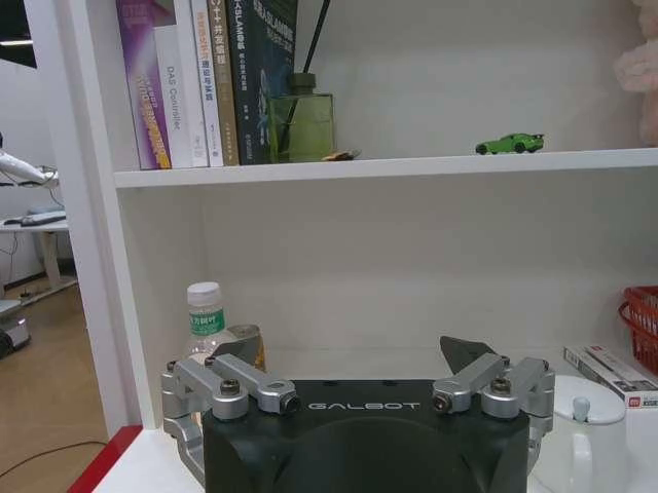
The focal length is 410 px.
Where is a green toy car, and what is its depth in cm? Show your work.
Position in the image: (510, 143)
Opposite edges: (476, 145), (543, 142)
Apparent size = √((543 − 476)² + (145 − 142)²) = 67 px
Real size ≈ 8.1 cm
Distance from the camera = focal length × real size / apparent size = 410 × 8.1 / 67 = 49.6 cm
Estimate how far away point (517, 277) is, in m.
0.703
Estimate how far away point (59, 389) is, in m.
2.084
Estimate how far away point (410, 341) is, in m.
0.746
